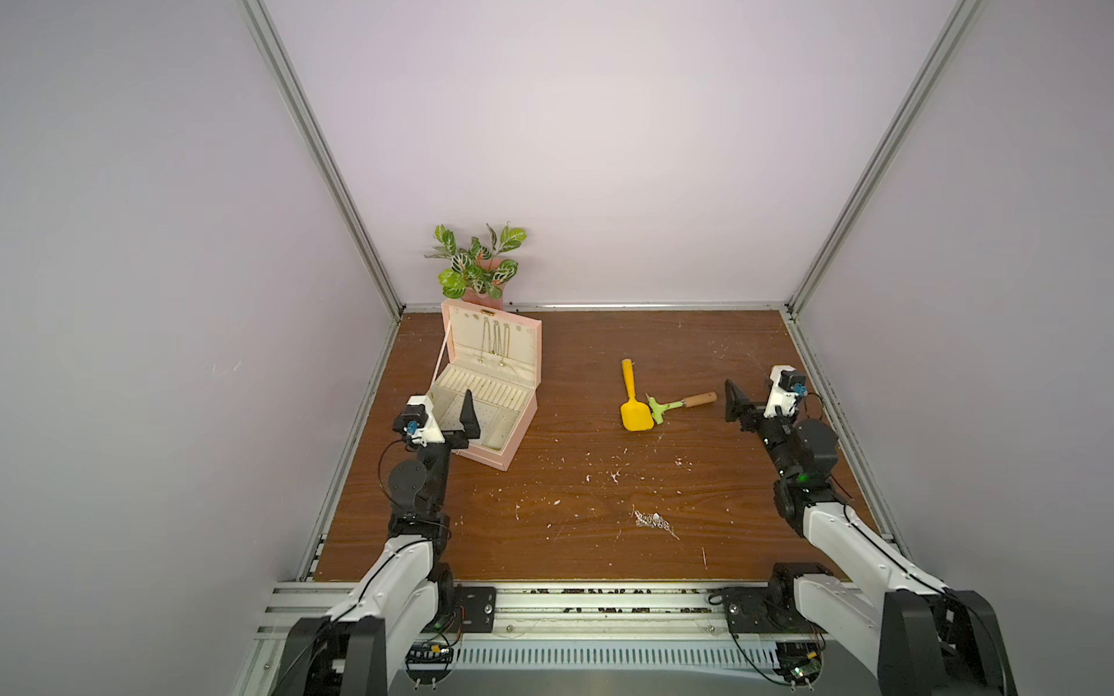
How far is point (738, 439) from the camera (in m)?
0.96
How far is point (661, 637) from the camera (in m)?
0.73
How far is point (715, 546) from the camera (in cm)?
81.9
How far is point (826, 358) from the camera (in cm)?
115.9
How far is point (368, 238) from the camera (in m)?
1.08
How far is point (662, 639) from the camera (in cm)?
72.6
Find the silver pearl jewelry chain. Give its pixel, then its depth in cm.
(654, 519), 85.2 cm
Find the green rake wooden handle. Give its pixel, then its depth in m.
(658, 409), 1.015 m
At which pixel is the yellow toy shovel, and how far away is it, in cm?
(636, 414), 99.8 cm
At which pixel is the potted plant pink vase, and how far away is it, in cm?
(476, 274), 90.6 cm
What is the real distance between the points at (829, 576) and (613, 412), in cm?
50.9
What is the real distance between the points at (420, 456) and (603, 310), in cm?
71.3
